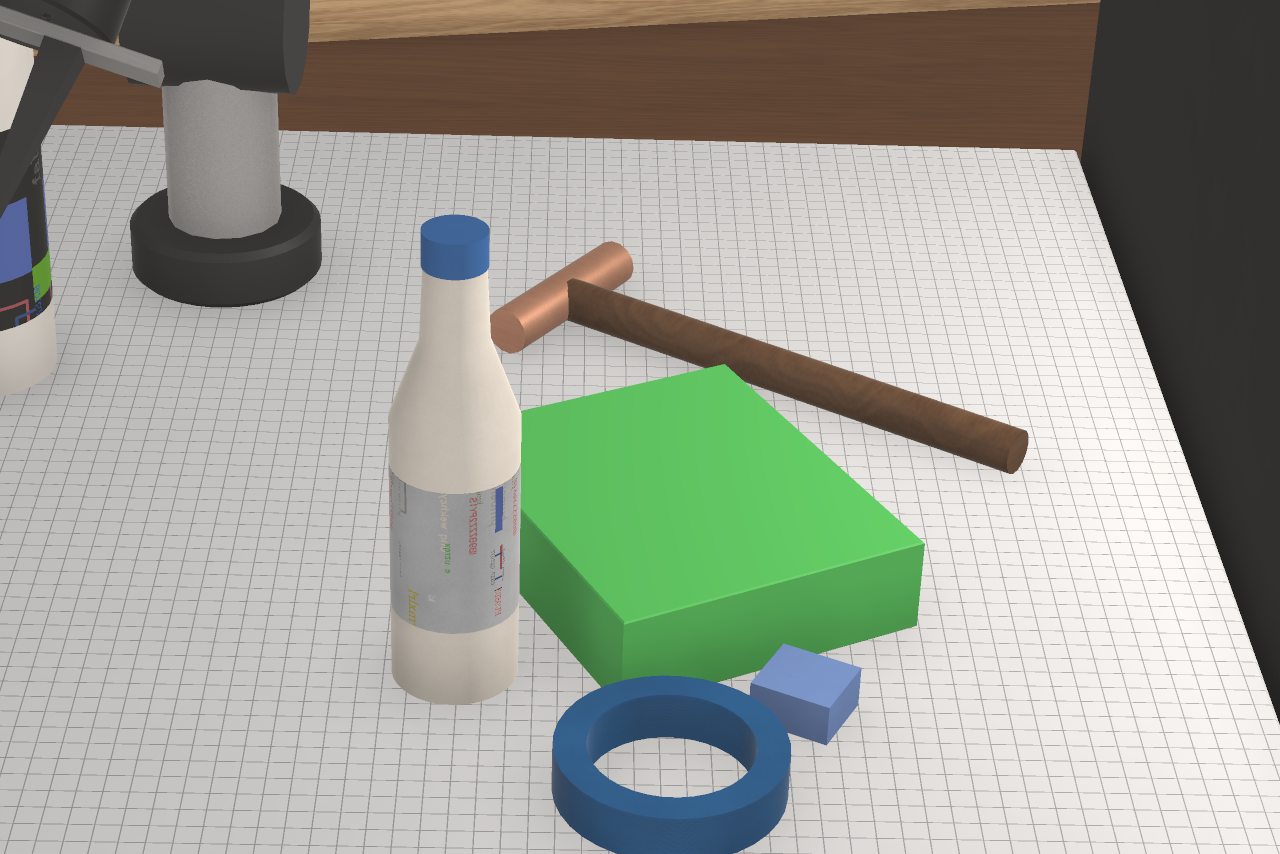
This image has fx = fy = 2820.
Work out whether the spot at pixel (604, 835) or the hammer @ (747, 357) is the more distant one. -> The farther one is the hammer @ (747, 357).
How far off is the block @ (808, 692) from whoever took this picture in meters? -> Its depth is about 1.29 metres.
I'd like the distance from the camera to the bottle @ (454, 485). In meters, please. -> The camera is 1.25 metres from the bottle @ (454, 485).
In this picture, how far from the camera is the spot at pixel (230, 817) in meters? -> Approximately 1.23 metres.
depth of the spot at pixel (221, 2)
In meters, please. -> The depth is 1.56 metres.
